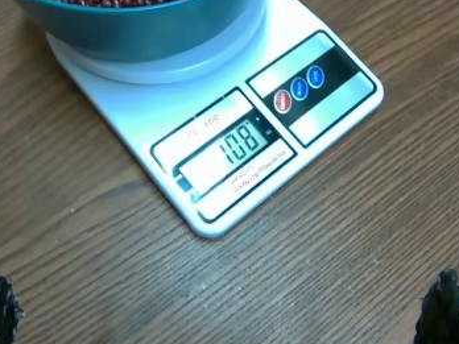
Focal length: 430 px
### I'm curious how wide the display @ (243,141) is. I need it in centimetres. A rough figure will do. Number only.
2

